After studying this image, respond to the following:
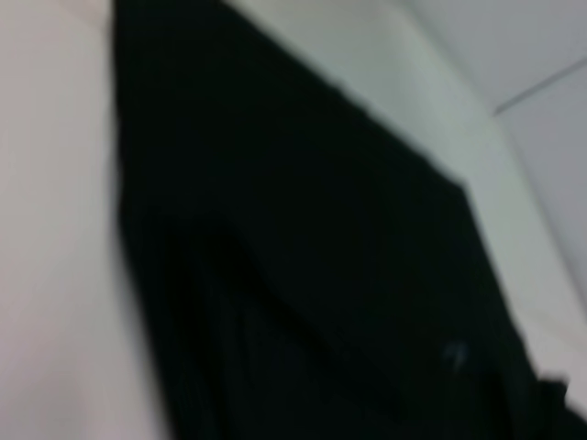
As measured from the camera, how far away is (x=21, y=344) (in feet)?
0.624

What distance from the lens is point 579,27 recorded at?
98.2cm

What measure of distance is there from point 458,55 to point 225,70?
76.5cm

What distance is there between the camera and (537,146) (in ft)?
3.383

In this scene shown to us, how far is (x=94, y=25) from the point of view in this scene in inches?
11.62

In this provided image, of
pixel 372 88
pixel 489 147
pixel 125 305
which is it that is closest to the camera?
pixel 125 305

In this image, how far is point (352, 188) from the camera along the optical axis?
1.434ft

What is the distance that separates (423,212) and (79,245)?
14.62 inches

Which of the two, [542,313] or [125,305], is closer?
[125,305]

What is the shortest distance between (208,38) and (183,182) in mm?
132

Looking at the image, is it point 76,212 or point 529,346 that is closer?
point 76,212

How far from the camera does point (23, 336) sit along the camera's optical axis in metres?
0.192

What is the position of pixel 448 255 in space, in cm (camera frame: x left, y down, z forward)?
(-15.3, 3.1, 53.0)

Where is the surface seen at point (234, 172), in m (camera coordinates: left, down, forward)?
(0.031, -0.029, 0.327)

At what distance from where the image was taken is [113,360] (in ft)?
0.701

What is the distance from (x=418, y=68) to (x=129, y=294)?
0.625 m

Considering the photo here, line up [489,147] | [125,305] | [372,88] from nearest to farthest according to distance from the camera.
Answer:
1. [125,305]
2. [372,88]
3. [489,147]

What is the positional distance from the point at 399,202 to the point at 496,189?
13.16 inches

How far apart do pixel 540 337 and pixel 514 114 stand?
59.2 cm

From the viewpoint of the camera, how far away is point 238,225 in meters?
0.306

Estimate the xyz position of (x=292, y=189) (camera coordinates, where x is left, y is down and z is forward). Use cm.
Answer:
(-0.3, -2.2, 36.9)

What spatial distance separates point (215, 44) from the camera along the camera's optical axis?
1.236 feet

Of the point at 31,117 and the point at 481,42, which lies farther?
the point at 481,42
